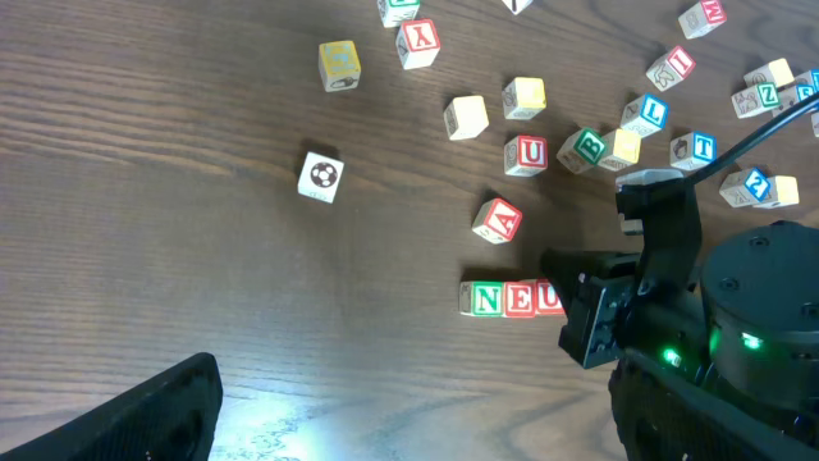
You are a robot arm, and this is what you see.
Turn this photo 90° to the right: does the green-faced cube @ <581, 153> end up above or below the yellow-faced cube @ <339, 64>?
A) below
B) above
A
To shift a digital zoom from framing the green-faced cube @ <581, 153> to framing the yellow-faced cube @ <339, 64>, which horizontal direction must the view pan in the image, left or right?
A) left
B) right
A
